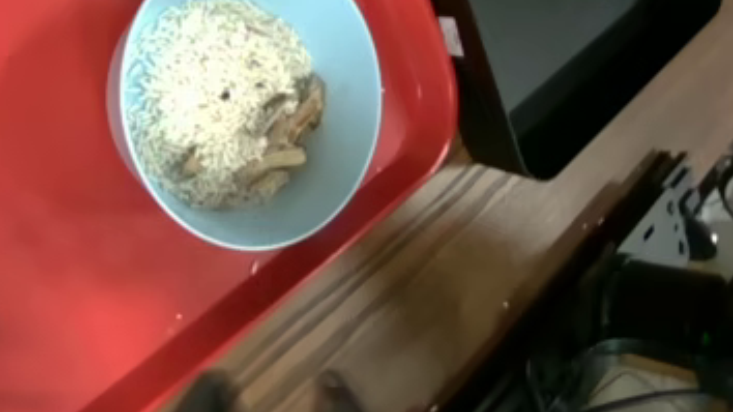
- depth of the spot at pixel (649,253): 509 mm
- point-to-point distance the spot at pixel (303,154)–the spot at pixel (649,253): 313 mm
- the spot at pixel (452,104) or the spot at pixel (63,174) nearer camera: The spot at pixel (63,174)
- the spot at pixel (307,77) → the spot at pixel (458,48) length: 99 mm
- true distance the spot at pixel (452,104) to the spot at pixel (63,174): 207 mm
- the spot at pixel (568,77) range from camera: 468 mm
